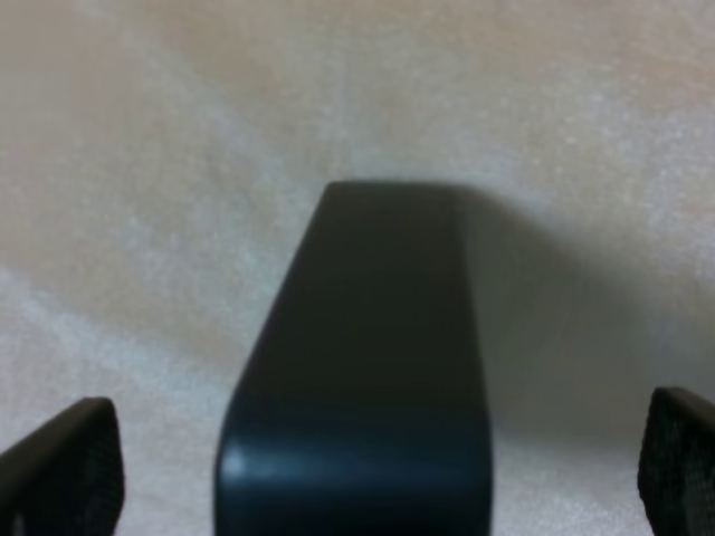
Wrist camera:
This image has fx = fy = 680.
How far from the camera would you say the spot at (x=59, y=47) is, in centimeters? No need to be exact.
16 cm
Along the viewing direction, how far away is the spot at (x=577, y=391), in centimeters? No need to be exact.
19 cm
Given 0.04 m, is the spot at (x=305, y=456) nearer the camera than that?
no
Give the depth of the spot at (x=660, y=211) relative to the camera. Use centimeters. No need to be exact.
17 cm
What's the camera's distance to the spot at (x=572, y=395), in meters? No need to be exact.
0.19 m
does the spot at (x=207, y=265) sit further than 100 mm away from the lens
yes
